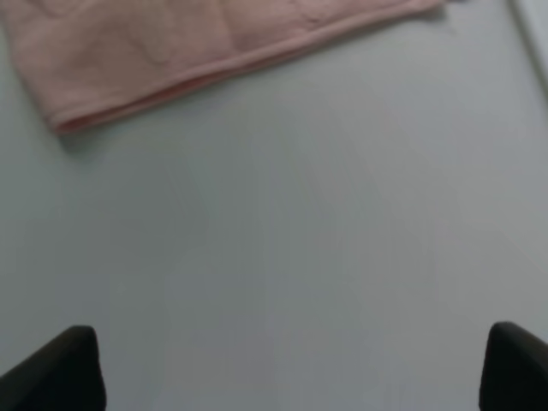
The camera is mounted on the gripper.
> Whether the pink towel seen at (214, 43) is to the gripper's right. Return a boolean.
false
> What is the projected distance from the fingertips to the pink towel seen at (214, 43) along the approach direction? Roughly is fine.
19 centimeters
